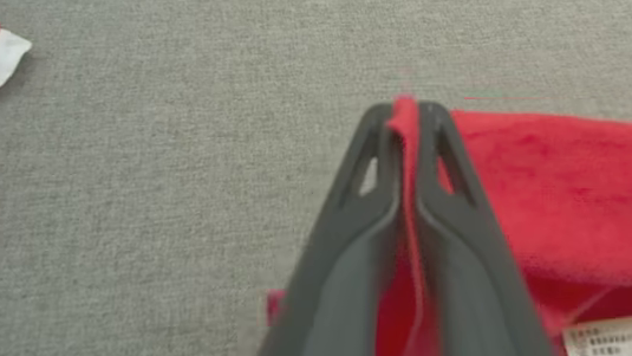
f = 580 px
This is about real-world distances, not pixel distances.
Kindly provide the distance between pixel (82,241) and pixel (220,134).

5.5 cm

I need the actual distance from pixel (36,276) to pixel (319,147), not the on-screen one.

9.2 cm

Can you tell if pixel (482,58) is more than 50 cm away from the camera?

no

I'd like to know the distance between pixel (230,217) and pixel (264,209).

1.0 cm

